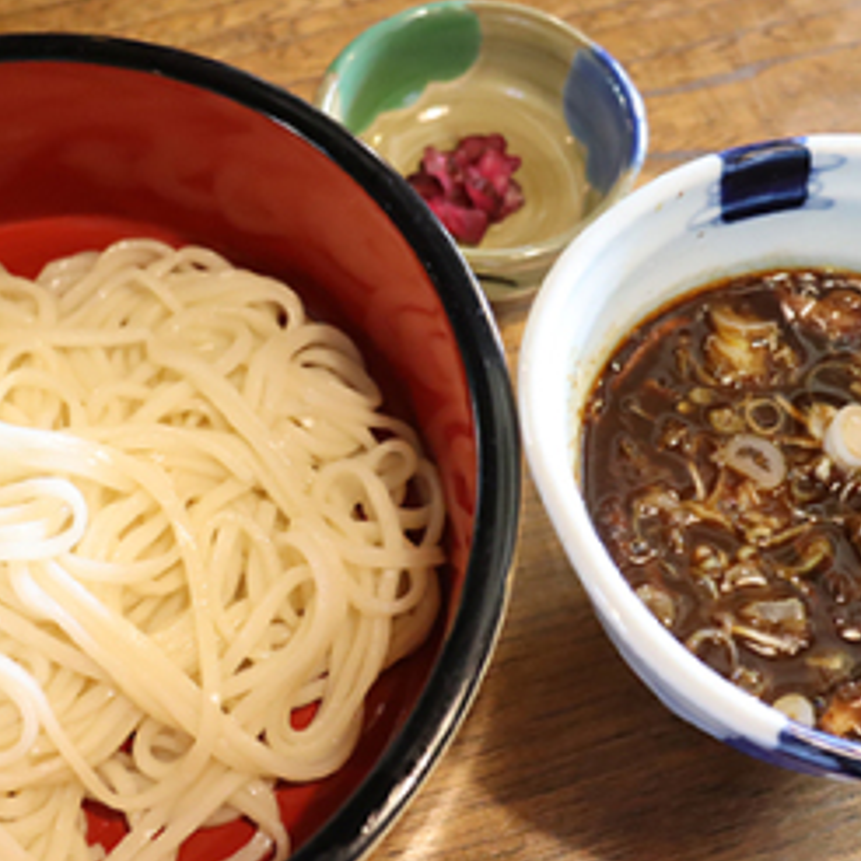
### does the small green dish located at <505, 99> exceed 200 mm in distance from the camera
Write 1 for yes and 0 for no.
1

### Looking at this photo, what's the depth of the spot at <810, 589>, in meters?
0.258 m

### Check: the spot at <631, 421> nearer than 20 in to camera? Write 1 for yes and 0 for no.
1

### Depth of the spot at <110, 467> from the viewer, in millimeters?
302 mm

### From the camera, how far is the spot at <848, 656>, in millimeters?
253 mm

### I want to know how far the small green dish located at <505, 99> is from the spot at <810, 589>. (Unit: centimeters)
16.5 cm

